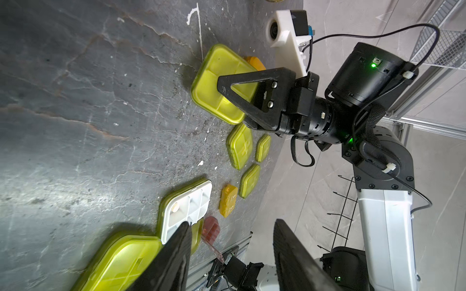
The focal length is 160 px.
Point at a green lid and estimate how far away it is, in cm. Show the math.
Location: (250, 179)
Opposite edges: (239, 195), (258, 165)
Apparent size = √((258 − 239)² + (195 − 165)²) = 36 px
Real size ≈ 10.0 cm
Distance from the camera = focal length × real size ÷ apparent size = 160 × 10.0 ÷ 36 = 44.4 cm
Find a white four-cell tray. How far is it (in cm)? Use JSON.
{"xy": [187, 208], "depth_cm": 22.8}
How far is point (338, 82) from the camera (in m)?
0.21
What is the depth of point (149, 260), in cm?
19.2
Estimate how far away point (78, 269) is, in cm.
14.6
